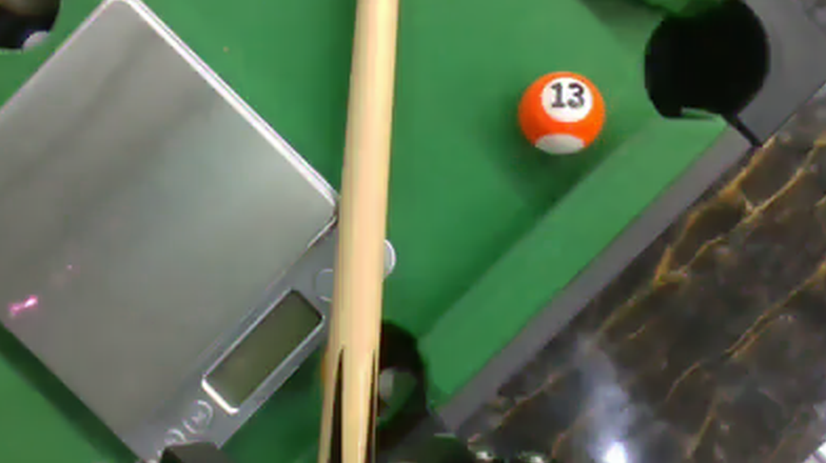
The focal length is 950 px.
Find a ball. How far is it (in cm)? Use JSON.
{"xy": [561, 114], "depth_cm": 28.9}
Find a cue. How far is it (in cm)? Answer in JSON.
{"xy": [359, 264], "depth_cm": 28.9}
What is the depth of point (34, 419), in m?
0.313
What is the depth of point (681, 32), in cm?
31.6
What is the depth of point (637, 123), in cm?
30.7
